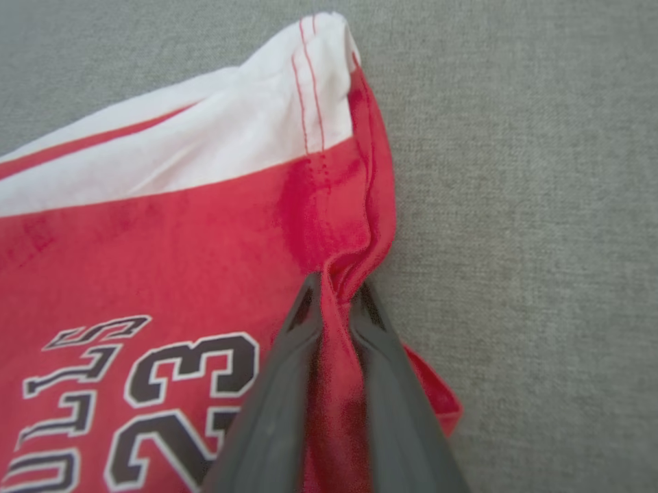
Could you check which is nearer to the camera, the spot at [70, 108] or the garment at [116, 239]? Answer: That would be the garment at [116, 239].
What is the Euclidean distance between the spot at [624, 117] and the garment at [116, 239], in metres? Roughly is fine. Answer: 0.17 metres
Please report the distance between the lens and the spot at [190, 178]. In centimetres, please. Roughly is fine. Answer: It's roughly 12 centimetres from the lens.
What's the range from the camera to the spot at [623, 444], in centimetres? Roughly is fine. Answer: 7 centimetres or so.
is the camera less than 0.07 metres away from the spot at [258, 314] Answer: no
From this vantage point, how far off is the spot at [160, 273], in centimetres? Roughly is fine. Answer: That's 11 centimetres.
